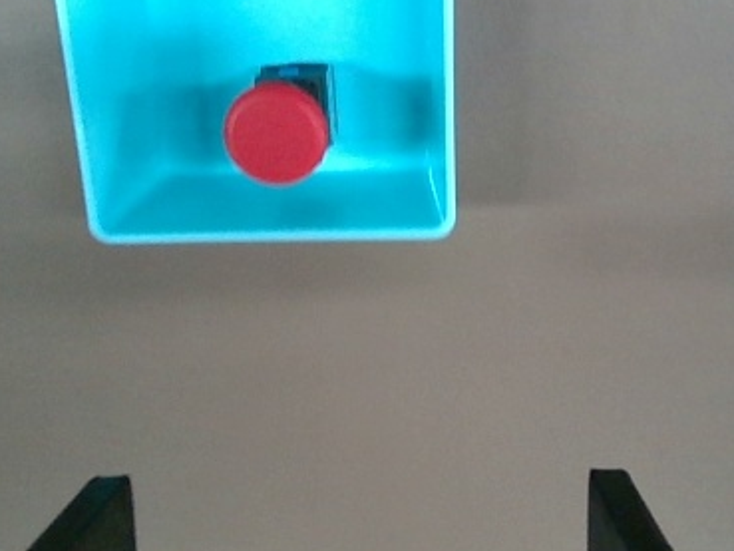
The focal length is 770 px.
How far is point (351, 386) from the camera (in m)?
0.399
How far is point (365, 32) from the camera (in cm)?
34.5
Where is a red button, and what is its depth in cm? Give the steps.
Location: (277, 126)
Opposite edges: (240, 95), (313, 169)
Size in the image = sqrt((313 - 240)^2 + (169 - 95)^2) = 104 px
True size ≈ 3.7 cm
Depth = focal length * true size / size in the image = 770 * 3.7 / 104 = 27.4 cm
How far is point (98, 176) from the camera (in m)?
0.298
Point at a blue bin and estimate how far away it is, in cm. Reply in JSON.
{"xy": [172, 36], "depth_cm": 34.4}
